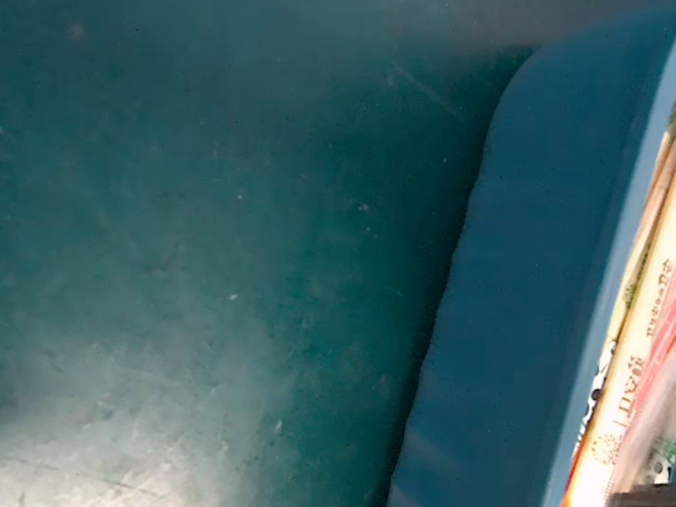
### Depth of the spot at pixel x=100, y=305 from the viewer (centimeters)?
13.7 centimeters.

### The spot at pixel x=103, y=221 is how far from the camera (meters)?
0.134 meters.

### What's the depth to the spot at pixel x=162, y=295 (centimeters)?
14.2 centimeters.

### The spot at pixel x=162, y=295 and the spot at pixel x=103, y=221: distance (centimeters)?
1.9 centimeters.

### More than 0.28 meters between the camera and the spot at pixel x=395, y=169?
Nope.

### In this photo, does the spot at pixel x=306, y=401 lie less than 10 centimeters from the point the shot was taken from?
Nope.

